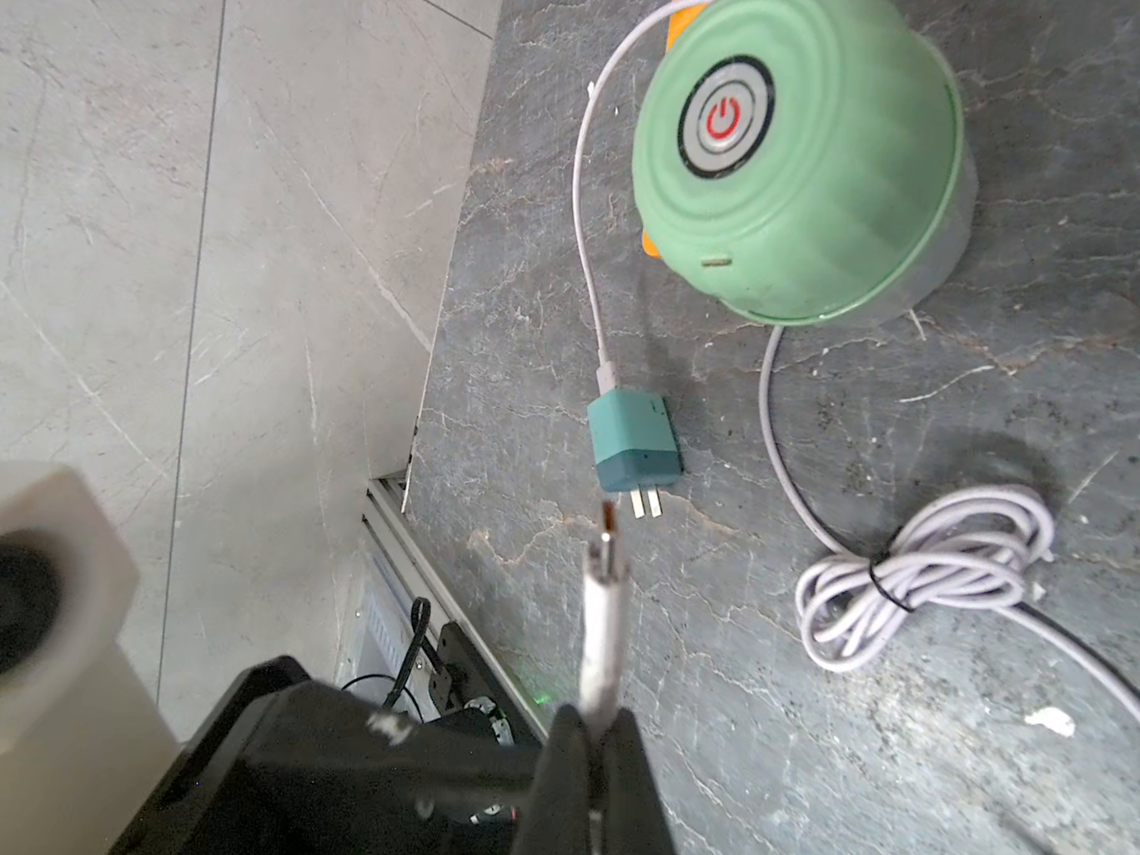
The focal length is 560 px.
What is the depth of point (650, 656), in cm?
31.3
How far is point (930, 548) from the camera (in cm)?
19.2
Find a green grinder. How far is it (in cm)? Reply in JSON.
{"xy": [804, 163], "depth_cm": 13.3}
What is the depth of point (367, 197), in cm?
51.8
